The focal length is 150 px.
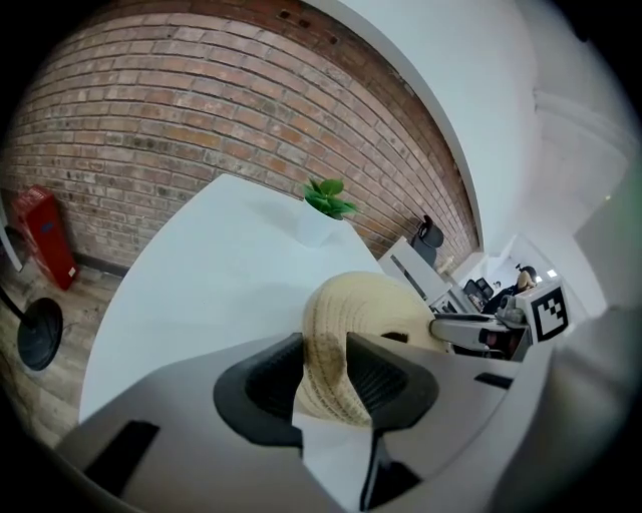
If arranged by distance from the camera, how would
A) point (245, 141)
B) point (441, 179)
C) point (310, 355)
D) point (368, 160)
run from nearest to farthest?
point (310, 355), point (245, 141), point (368, 160), point (441, 179)

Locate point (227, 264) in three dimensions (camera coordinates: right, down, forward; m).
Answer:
(-0.155, 0.009, 0.223)

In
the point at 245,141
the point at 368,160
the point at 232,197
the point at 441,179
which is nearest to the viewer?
the point at 232,197

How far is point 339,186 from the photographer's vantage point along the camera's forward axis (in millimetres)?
321

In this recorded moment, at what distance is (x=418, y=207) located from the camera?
901mm

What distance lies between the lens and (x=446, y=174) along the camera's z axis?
0.762 m

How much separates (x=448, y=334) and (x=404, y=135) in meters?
0.827

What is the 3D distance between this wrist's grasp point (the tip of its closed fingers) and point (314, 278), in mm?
203

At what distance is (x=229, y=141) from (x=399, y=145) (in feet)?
2.421

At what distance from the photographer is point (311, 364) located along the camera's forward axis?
0.100 meters

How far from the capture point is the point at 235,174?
0.498 meters

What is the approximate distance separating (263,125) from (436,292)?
3.193 ft

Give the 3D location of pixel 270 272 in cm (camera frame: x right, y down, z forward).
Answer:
(-9.2, 2.5, 26.1)

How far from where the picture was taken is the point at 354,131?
1.668 ft

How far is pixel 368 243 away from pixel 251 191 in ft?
2.546

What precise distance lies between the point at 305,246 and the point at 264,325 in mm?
231

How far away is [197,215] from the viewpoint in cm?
25.6

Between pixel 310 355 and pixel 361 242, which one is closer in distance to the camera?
pixel 310 355

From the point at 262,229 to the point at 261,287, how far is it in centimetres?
16.6

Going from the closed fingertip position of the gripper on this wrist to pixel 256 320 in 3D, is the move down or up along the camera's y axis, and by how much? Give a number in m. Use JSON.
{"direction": "down", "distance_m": 0.030}

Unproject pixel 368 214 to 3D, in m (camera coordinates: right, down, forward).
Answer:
(0.263, -0.248, 0.826)

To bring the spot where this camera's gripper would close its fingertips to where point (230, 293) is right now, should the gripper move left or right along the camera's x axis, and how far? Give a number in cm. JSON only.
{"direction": "left", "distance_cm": 13.8}

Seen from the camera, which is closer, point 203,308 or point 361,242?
point 203,308

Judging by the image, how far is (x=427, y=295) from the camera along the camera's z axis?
616 millimetres

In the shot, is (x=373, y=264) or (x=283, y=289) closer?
(x=283, y=289)

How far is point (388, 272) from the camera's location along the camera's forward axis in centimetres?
81.5

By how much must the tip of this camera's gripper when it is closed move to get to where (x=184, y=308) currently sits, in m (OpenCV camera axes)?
(-0.175, 0.007, 0.031)
